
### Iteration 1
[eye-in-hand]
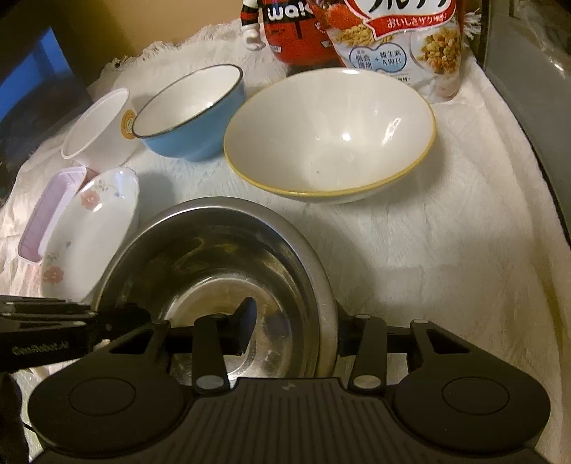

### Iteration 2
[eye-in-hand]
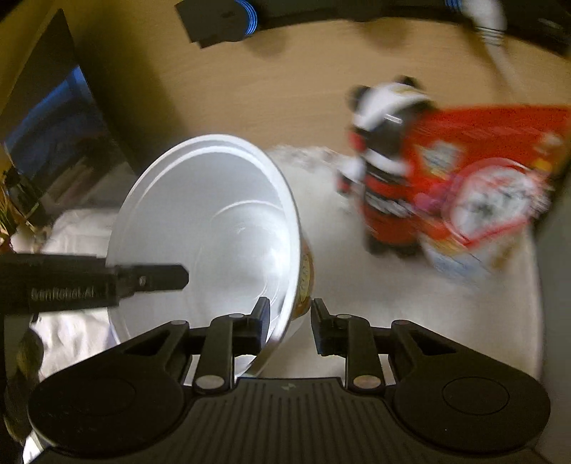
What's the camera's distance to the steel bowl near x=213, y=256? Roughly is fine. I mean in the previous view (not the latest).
7 inches.

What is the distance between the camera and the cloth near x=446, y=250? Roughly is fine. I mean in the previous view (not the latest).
7 inches.

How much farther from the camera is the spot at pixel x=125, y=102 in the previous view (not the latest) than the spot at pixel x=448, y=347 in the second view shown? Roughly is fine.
9 inches.

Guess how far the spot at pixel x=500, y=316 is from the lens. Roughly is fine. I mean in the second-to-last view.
5 inches.

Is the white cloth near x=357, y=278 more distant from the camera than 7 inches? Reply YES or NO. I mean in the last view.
YES.

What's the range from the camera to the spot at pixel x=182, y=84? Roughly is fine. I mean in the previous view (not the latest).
11 inches.

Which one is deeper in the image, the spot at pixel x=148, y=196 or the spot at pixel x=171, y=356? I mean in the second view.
The spot at pixel x=148, y=196.

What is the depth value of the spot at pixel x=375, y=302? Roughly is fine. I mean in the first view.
7 inches.

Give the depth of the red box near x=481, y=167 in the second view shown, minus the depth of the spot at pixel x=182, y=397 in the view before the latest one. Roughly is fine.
6 inches.

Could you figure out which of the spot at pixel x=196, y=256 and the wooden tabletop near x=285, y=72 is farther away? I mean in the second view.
The wooden tabletop near x=285, y=72.

